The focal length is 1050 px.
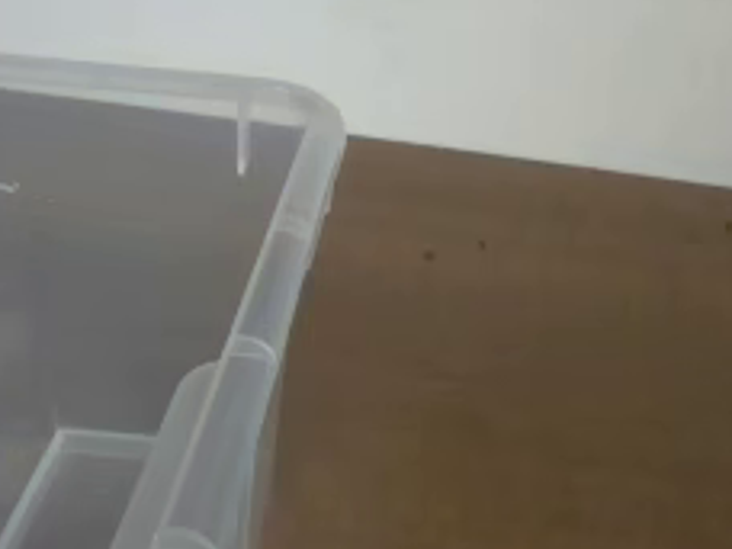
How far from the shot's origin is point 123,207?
330mm

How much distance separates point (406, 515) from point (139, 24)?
382 mm

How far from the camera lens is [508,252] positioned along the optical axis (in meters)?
0.528

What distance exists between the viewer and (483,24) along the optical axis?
58.9 centimetres

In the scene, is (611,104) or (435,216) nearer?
(435,216)

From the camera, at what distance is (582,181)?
0.609m

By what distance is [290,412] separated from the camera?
40.7 cm

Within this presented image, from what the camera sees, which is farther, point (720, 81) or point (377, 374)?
point (720, 81)

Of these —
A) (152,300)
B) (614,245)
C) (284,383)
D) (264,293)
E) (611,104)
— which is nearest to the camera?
(264,293)

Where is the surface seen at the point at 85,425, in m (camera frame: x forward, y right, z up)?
(0.377, -0.097, -0.053)

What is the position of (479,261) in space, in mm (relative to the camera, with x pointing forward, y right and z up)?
(516, 58, 7)

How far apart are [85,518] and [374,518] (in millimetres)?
95

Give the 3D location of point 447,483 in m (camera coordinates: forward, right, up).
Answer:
(0.375, 0.030, -0.075)

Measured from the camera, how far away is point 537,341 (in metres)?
0.458

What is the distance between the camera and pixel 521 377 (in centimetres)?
43.3

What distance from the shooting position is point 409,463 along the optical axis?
0.383 m

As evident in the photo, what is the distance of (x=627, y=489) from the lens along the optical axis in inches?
14.82

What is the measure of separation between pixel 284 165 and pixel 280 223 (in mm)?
49

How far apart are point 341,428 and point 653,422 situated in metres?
0.125

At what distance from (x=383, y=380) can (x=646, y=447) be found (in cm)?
10.8

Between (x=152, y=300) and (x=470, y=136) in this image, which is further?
(x=470, y=136)

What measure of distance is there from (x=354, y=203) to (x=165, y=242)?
0.237 meters

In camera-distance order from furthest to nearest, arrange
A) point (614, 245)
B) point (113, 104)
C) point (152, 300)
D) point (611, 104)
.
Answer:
point (611, 104) > point (614, 245) > point (152, 300) > point (113, 104)
